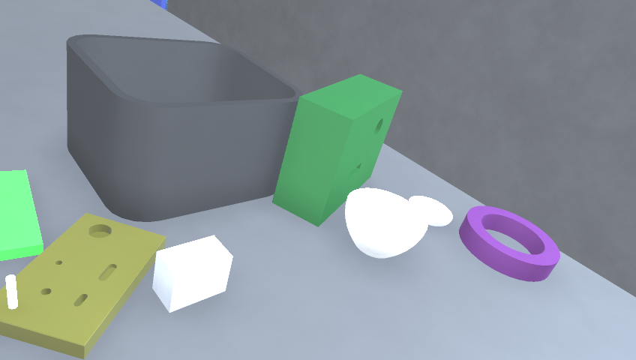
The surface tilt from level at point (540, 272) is 90 deg.
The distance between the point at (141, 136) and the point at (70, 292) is 5.1 in.
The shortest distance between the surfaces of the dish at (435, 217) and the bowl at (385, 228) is 2.1 in.
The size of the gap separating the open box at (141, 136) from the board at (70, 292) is 0.8 in.
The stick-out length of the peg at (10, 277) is 1.0 in.
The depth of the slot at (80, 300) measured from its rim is 0.3 in.
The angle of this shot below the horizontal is 28 deg.
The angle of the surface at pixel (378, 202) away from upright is 18 deg.
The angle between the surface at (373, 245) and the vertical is 24 deg.
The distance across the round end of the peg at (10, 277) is 0.2 in.
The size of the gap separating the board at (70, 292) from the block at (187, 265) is 0.4 in.
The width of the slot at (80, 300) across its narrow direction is 0.2 in.
